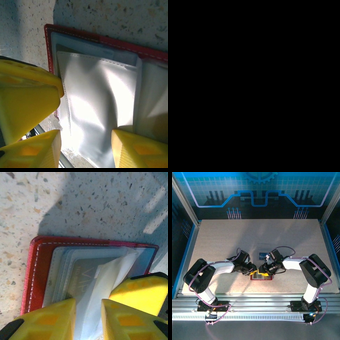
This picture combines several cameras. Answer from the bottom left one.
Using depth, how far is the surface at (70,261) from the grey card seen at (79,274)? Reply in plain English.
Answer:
Approximately 15mm.
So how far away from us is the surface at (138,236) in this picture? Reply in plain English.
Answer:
Estimated at 132mm.
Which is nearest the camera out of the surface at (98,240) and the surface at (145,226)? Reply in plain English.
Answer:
The surface at (98,240) is nearer the lens.
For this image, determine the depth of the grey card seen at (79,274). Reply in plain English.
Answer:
The depth is 90mm.
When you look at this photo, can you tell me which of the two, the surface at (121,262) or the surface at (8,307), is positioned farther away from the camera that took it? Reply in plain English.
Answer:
That's the surface at (121,262).
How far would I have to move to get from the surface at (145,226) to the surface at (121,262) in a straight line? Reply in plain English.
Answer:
46mm or so.
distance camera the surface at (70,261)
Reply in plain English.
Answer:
Around 80mm.
